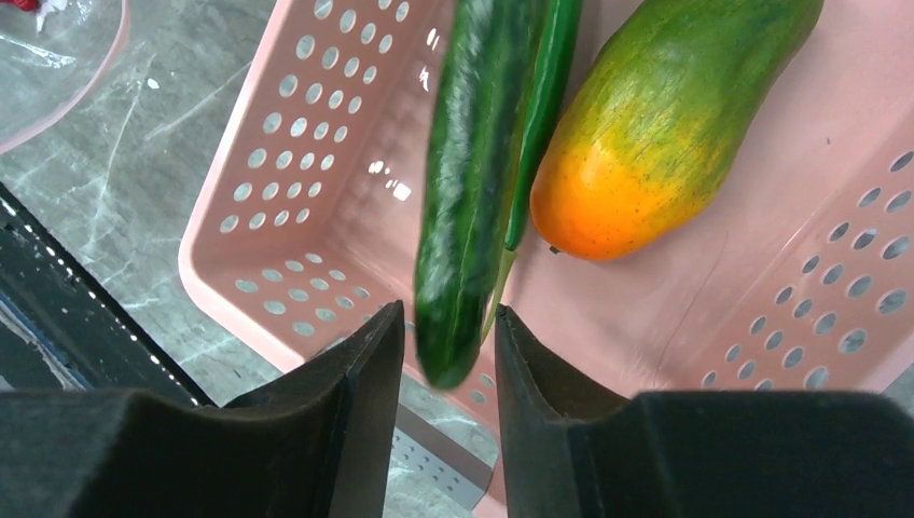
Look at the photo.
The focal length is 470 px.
1. I wonder which is closer to the gripper fingertips, the long green pod at 559,31 or the cucumber at 489,58.
the cucumber
